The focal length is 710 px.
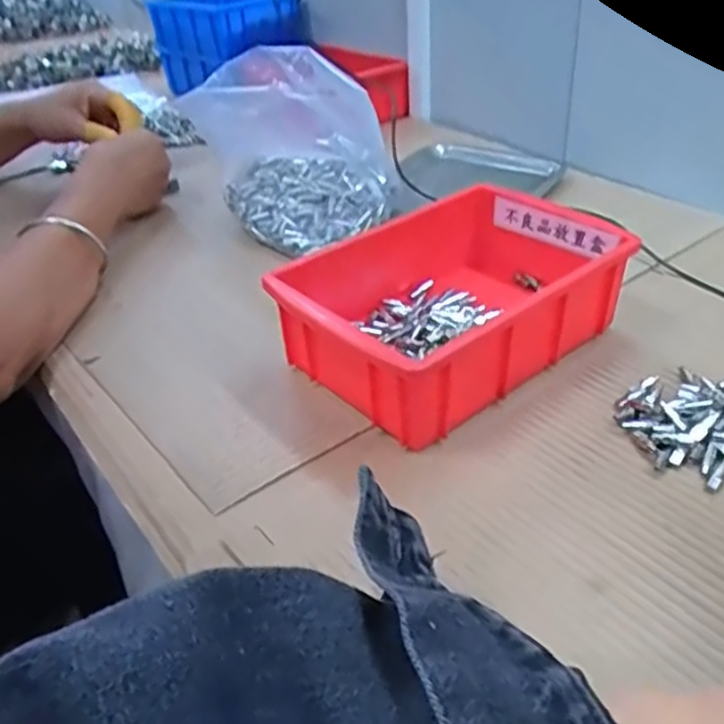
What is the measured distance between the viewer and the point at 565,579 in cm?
30.6

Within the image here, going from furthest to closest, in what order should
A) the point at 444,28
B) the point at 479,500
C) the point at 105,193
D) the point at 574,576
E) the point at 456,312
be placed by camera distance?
the point at 444,28, the point at 105,193, the point at 456,312, the point at 479,500, the point at 574,576

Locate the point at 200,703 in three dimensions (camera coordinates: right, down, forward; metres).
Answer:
(-0.042, 0.088, 0.182)

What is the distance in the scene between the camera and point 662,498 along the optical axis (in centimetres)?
34.5

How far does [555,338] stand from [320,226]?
0.224 m

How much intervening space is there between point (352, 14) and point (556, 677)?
0.867m

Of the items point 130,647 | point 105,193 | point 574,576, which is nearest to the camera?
point 130,647

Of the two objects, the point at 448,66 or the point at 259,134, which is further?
the point at 448,66

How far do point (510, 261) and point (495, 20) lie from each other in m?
0.406

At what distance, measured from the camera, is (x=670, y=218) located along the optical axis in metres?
0.627

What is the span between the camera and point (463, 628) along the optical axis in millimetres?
215

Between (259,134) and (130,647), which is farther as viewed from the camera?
(259,134)

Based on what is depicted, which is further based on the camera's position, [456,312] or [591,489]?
[456,312]

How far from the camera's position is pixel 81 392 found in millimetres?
453

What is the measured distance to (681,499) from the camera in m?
0.344

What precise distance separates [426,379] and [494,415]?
73mm

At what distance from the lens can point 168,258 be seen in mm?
586

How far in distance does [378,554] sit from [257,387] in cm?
21.0

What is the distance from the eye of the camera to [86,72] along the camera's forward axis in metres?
1.068

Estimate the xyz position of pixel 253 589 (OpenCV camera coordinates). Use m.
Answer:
(-0.032, 0.067, 0.209)

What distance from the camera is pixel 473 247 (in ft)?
1.713

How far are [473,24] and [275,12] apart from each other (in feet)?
0.882

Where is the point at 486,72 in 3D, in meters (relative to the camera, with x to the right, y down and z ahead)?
(0.144, -0.335, 0.817)
